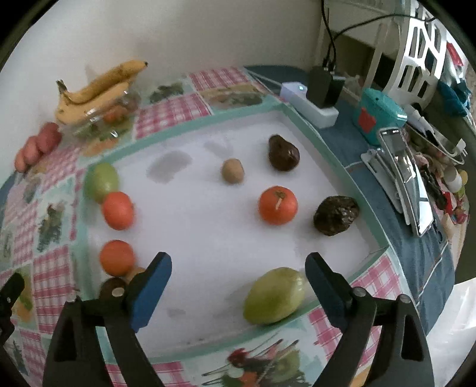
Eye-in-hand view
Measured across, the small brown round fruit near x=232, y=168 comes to 2.3cm.
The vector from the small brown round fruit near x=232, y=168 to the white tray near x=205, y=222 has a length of 6.0cm.
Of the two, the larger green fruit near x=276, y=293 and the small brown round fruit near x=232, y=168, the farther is the small brown round fruit.
